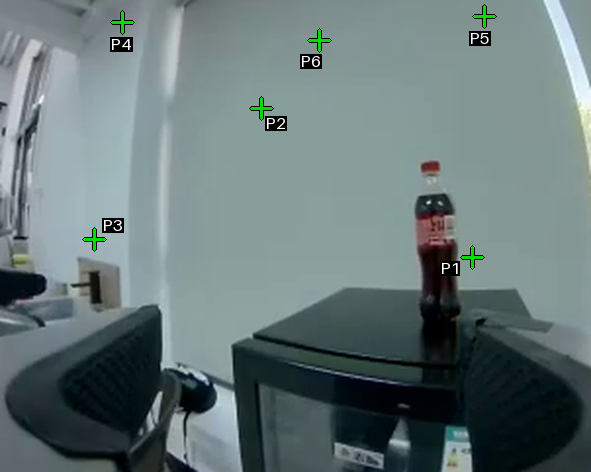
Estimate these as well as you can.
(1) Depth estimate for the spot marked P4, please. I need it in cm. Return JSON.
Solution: {"result_cm": 142.6}
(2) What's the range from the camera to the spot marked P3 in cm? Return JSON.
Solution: {"result_cm": 154.0}
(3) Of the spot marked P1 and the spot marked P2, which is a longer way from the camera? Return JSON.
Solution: {"result": "spot marked P2"}
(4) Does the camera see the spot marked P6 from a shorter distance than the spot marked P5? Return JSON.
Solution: {"result": false}
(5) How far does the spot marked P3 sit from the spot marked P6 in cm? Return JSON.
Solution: {"result_cm": 158.5}
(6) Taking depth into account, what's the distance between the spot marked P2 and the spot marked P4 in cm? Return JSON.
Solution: {"result_cm": 133.2}
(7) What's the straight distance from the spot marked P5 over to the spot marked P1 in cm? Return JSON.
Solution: {"result_cm": 73.0}
